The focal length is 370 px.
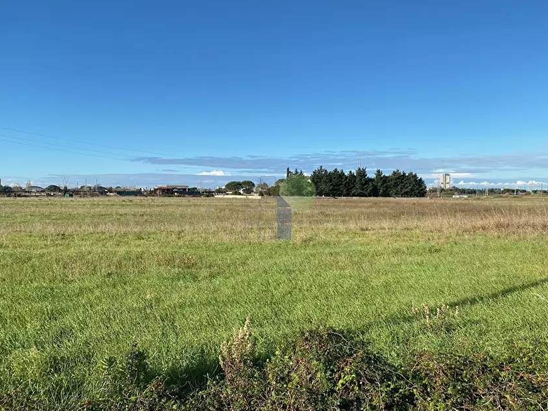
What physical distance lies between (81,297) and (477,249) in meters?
11.4

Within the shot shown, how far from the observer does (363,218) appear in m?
24.7

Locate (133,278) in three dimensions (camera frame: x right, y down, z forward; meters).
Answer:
(-3.08, 1.60, 8.20)

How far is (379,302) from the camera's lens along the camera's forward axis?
20.2 ft

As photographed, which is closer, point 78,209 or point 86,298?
point 86,298

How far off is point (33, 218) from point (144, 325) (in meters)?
25.1

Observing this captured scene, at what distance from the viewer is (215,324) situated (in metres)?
5.19

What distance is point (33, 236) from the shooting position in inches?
602

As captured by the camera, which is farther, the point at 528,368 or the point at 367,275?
the point at 367,275

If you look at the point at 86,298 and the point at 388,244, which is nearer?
the point at 86,298

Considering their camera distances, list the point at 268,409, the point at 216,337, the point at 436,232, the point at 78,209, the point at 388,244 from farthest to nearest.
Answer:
the point at 78,209 > the point at 436,232 > the point at 388,244 > the point at 216,337 > the point at 268,409

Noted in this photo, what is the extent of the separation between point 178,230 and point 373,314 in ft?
42.3

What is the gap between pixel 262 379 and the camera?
2.84 m

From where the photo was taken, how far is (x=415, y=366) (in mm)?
2911

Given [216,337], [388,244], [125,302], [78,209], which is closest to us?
[216,337]

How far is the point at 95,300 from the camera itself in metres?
6.51

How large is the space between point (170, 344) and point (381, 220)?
19.4m

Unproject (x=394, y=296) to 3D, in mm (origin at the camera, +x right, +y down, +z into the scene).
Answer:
(2145, 1626, 6593)

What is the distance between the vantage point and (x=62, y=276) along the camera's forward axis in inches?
326

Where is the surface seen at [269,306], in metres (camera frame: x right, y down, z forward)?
(-0.07, 1.66, 6.06)

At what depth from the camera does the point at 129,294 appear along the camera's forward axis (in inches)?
271

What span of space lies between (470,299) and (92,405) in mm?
5944

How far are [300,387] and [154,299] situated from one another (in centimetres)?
457
